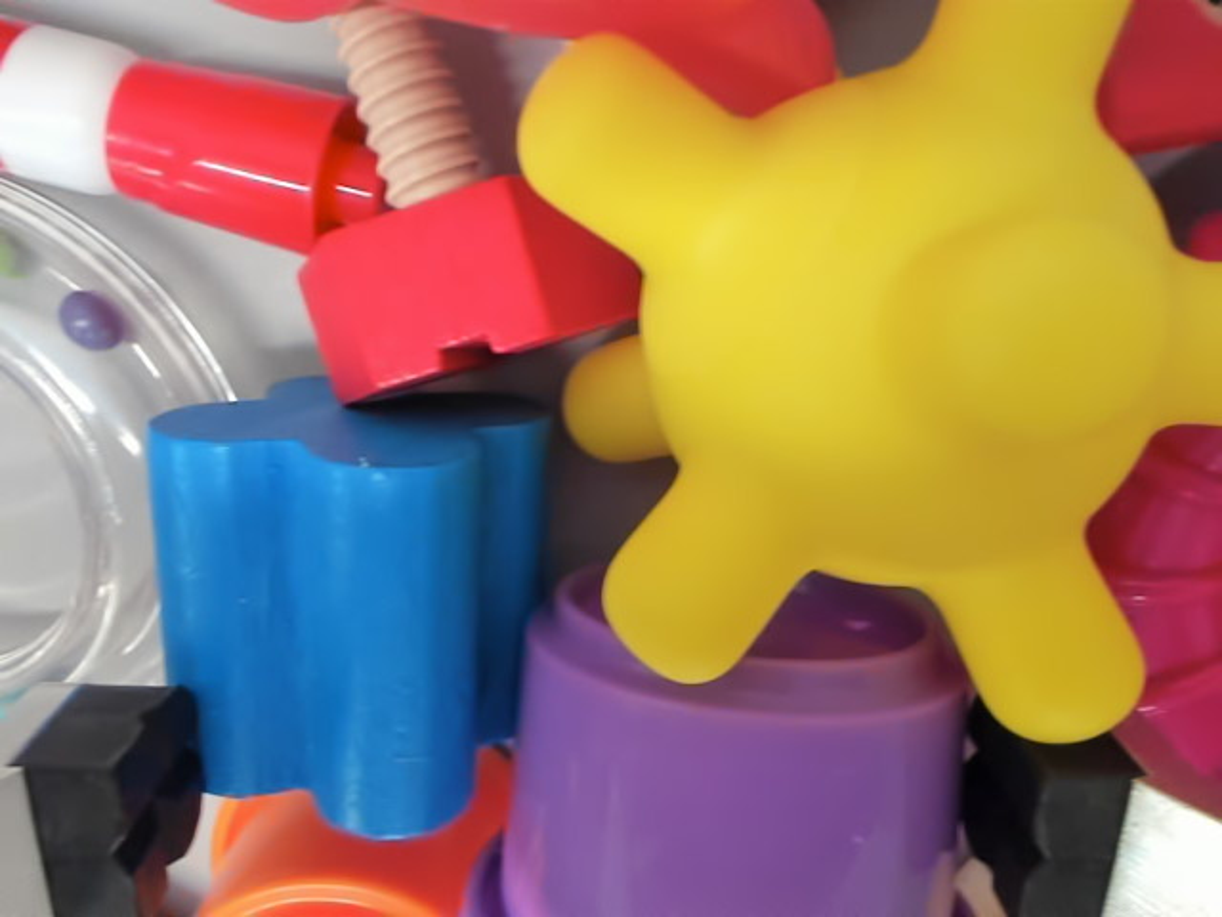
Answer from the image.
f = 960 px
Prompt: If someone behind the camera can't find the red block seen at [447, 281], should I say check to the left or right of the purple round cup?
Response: Left.

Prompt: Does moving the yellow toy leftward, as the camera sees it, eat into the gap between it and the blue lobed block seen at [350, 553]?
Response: Yes.

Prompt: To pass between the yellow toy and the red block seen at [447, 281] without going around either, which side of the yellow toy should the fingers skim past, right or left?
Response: Left.

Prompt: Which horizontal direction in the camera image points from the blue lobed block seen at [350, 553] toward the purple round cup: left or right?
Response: Right.

